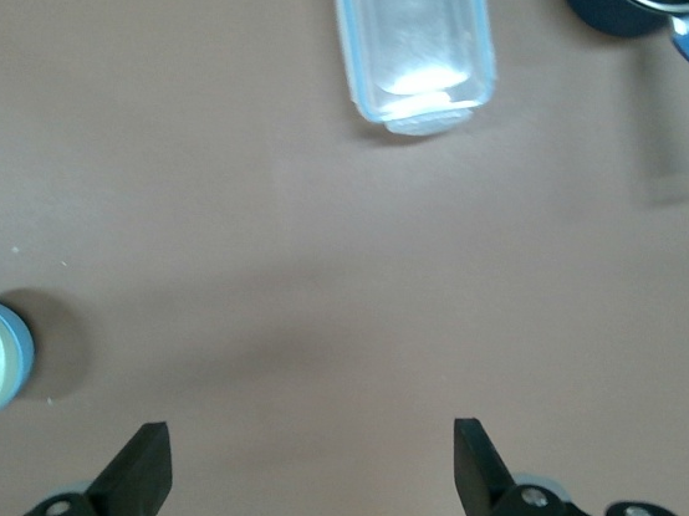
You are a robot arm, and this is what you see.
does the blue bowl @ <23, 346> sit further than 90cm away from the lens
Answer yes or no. no
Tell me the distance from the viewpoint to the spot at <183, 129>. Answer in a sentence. The estimated depth of the spot at <183, 129> from the camera is 53.4cm.
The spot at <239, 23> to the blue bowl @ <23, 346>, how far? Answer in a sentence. From the spot at <239, 23> to the blue bowl @ <23, 346> it is 42.6cm.
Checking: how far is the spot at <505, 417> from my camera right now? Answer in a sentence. From where the picture was taken, the spot at <505, 417> is about 56.5cm away.
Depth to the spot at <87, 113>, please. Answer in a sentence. From where the picture was taken, the spot at <87, 113> is about 53.4cm away.
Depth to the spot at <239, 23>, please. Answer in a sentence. From the look of it, the spot at <239, 23> is 51.8cm from the camera.
